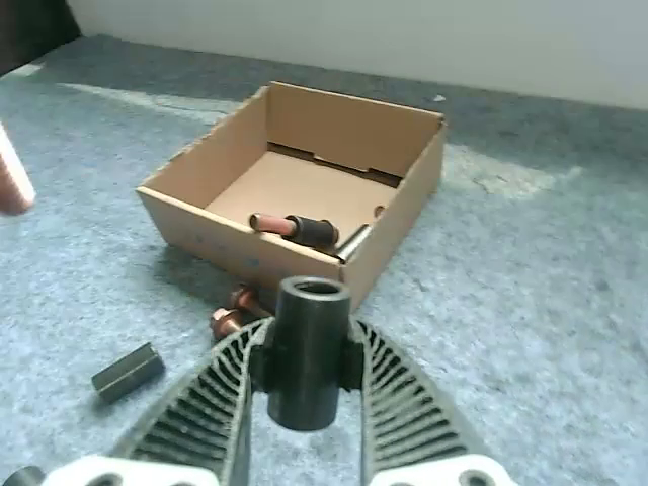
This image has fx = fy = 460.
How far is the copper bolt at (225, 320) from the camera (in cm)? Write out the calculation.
Physical size ≈ 1.8 cm
Edge pixels: (211, 328), (240, 314)
Size in pixels = √((240 − 211)² + (328 − 314)²) = 32 px
Depth = focal length × physical size / size in pixels = 460 × 1.8 / 32 = 25.9 cm
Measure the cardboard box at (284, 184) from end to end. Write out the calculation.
Physical size ≈ 17.1 cm
Edge pixels: (173, 158), (416, 215)
Size in pixels = √((416 − 173)² + (215 − 158)²) = 250 px
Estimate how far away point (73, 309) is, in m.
0.294
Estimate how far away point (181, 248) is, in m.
0.318
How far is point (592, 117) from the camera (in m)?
0.386
